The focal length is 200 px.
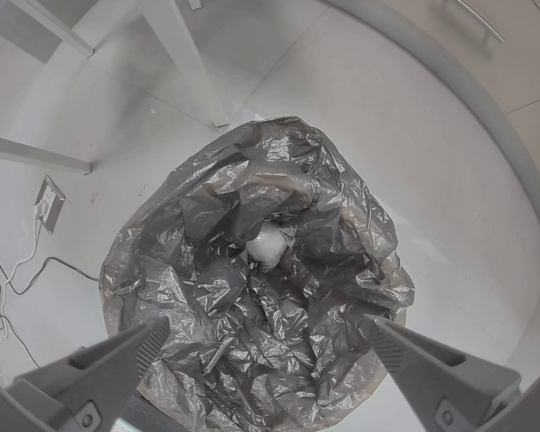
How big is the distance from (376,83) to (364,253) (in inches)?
17.10

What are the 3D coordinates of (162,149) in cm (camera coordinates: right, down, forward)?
(-21.3, -13.4, 36.2)

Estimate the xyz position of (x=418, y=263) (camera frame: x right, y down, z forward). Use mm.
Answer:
(319, 100, 372)

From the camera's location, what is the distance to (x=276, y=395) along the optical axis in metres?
0.144

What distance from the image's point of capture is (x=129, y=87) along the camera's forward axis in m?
0.360

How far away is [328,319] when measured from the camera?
0.177m

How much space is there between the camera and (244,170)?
0.385 feet

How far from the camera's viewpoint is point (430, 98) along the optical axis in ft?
1.225

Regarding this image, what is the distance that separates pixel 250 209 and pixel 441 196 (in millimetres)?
463

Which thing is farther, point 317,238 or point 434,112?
point 434,112

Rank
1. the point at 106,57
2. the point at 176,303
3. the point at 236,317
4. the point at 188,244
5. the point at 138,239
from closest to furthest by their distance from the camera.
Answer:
the point at 138,239
the point at 176,303
the point at 188,244
the point at 236,317
the point at 106,57

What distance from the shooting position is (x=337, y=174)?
121mm

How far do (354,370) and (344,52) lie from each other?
1.817 feet

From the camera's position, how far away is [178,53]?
0.552 feet

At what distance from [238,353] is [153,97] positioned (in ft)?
1.601

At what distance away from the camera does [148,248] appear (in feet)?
0.397

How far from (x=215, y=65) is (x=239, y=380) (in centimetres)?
52.8

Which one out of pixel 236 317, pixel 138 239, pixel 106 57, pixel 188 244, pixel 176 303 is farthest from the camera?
pixel 106 57

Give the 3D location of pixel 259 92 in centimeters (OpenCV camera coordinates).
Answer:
(-1.9, -24.4, 36.7)

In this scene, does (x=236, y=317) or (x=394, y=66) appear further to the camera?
(x=394, y=66)

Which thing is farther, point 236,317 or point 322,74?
point 322,74

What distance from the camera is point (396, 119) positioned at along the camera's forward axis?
0.372m

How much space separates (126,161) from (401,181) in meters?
0.570
